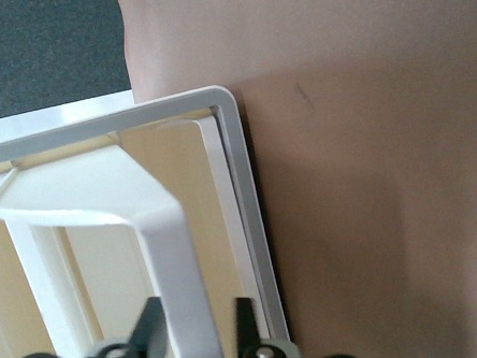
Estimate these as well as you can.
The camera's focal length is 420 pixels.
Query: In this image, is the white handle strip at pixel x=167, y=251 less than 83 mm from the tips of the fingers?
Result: Yes
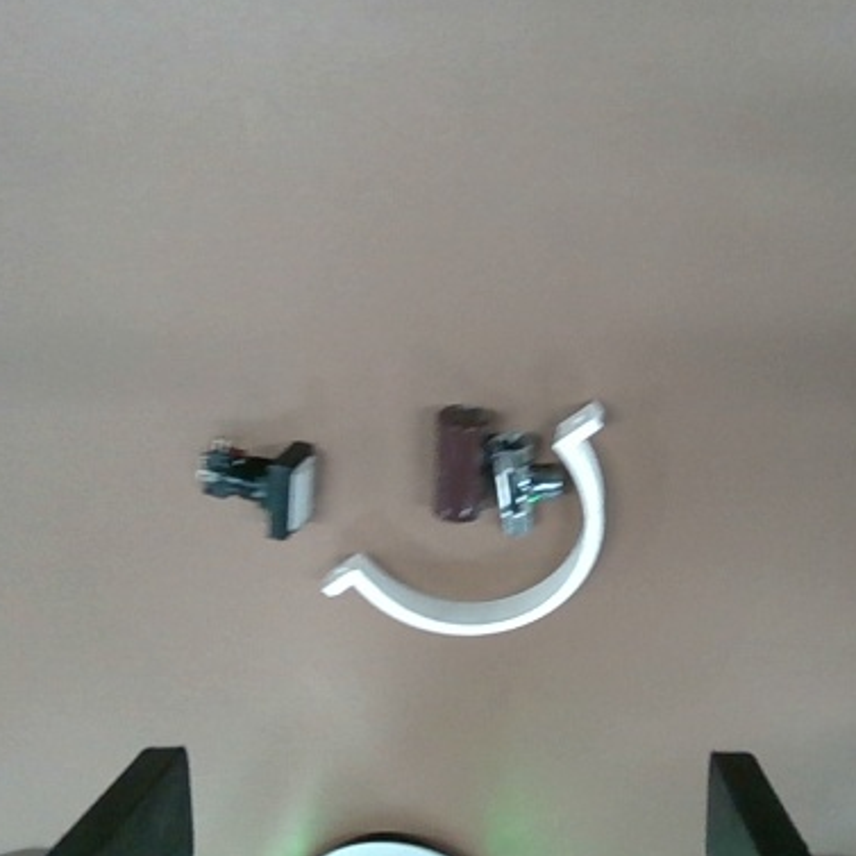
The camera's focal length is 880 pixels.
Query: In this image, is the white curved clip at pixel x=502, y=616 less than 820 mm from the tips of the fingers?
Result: Yes
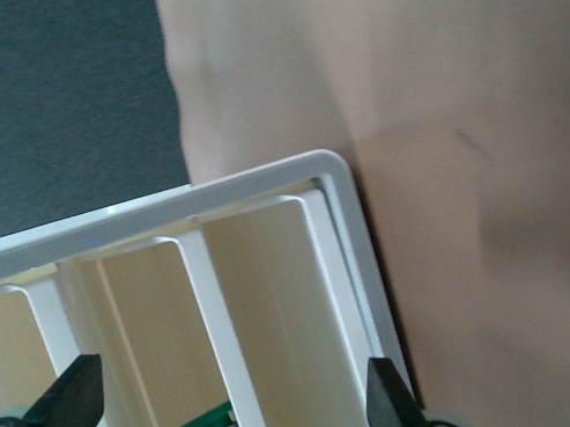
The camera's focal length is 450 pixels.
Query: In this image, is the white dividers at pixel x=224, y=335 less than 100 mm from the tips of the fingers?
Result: Yes
